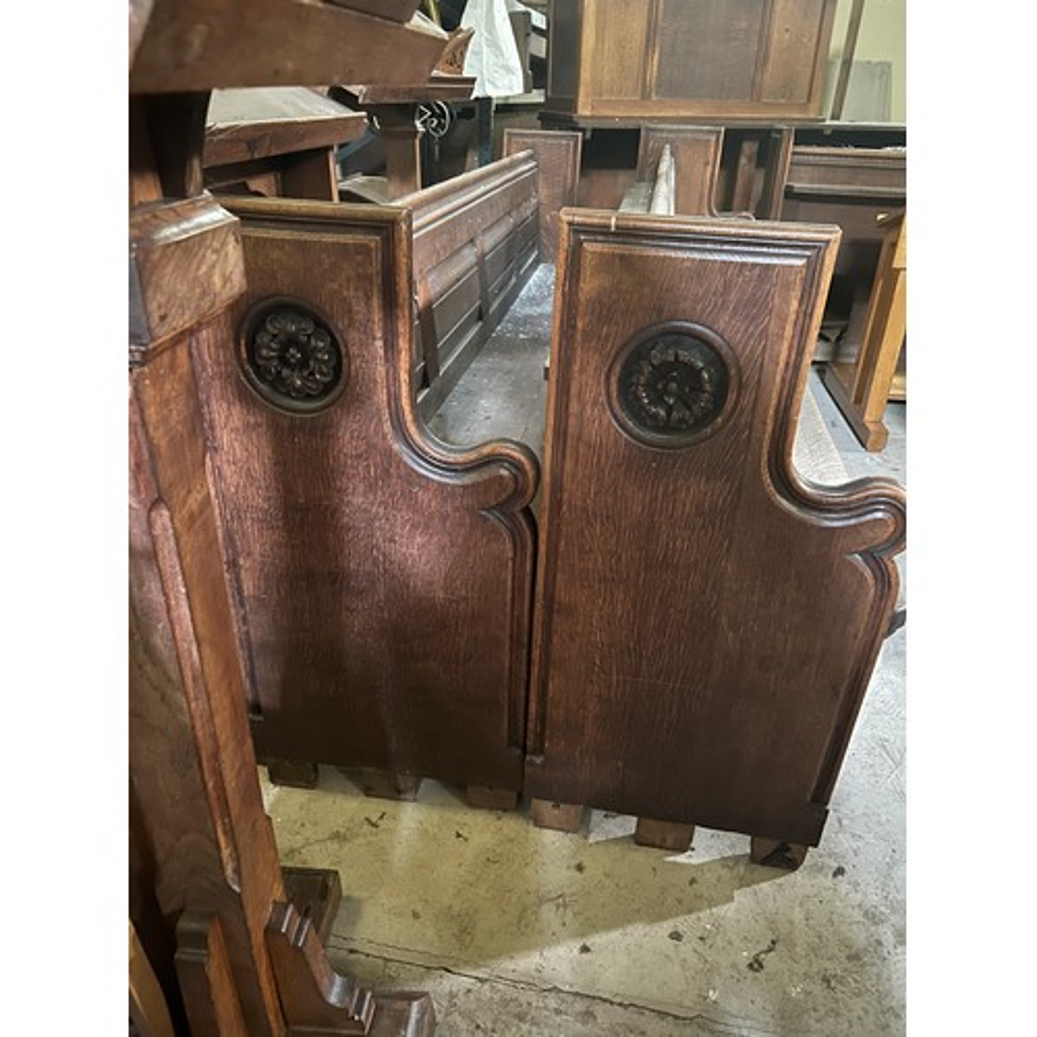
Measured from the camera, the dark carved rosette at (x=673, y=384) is 1.4 m away.
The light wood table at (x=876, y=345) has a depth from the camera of 3.5 m.
